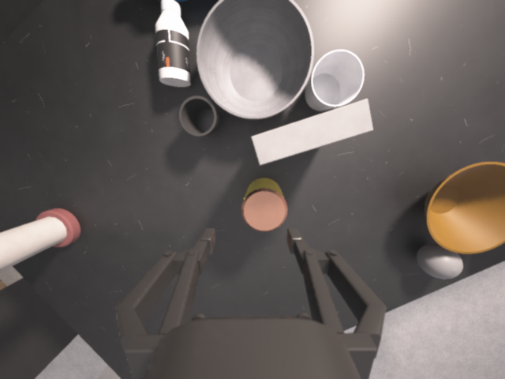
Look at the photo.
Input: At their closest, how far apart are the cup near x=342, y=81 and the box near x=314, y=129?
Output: Roughly 1.1 centimetres.
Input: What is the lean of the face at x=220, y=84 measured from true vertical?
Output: Roughly 43 deg.
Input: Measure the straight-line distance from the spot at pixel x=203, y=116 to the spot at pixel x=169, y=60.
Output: Roughly 10.1 centimetres.
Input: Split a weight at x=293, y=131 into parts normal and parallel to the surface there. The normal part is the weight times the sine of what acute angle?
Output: Roughly 90 deg.
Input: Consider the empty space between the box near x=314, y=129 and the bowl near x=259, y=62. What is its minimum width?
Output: Roughly 2.8 centimetres.
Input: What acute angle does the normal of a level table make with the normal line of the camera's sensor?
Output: Roughly 13 deg.
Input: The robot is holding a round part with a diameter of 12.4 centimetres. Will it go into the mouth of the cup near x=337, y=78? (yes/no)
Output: No.
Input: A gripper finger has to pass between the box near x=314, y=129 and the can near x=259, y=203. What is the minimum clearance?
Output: Roughly 4.1 centimetres.
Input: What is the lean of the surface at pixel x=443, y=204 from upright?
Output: Roughly 90 deg.
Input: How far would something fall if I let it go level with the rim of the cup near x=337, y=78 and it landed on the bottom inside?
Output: Roughly 7.2 centimetres.
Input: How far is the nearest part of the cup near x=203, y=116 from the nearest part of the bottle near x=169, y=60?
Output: Roughly 3.9 centimetres.
